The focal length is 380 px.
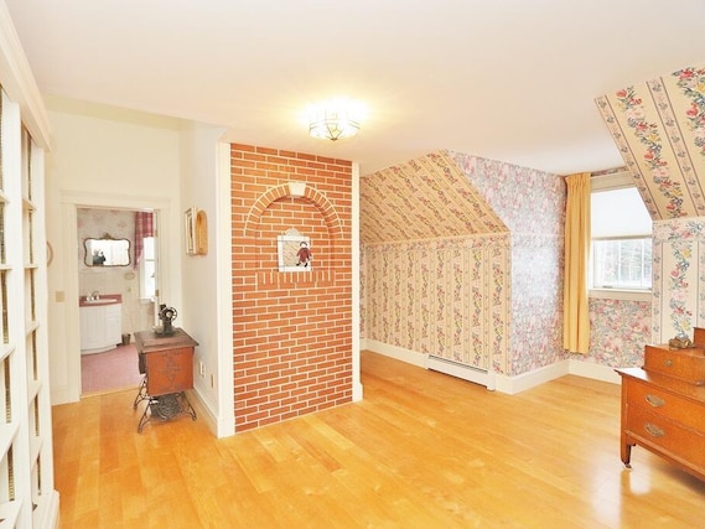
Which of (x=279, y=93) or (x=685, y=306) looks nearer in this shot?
(x=279, y=93)

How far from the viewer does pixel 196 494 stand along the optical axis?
2.06 meters

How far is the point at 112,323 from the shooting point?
5311mm

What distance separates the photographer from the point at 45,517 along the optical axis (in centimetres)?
165

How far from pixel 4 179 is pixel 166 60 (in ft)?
2.57

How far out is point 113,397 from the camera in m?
3.55

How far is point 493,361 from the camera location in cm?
374

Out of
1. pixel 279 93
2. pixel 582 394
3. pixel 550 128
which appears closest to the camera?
pixel 279 93

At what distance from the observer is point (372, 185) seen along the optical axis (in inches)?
158

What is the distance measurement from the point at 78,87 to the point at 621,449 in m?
3.62

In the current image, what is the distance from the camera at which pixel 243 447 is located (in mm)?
2572

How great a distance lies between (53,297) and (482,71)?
382 centimetres

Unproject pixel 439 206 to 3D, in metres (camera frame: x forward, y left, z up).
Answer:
(3.80, -0.87, 0.58)

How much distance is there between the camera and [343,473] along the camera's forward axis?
227cm

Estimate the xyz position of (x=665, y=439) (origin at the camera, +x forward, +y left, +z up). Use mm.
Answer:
(2075, -1693, -945)

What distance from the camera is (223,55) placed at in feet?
5.19

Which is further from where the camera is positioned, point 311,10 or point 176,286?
point 176,286

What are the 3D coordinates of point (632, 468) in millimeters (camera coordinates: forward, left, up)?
(2309, -1686, -1233)

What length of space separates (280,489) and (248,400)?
86cm

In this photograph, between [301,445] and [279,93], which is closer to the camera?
[279,93]

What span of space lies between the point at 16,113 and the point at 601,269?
187 inches

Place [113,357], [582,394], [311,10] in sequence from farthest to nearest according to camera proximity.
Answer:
[113,357]
[582,394]
[311,10]

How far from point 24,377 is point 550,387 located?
4.06 metres
